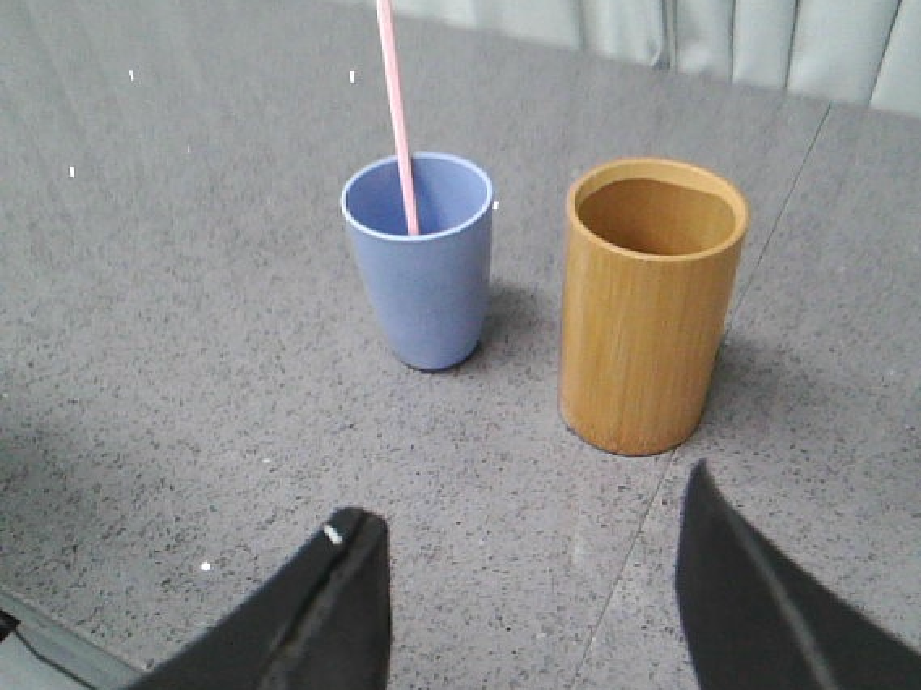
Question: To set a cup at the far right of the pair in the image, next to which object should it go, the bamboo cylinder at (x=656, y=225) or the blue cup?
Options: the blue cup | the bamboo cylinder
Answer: the bamboo cylinder

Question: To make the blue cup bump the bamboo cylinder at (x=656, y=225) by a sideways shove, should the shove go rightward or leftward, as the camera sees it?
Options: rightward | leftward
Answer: rightward

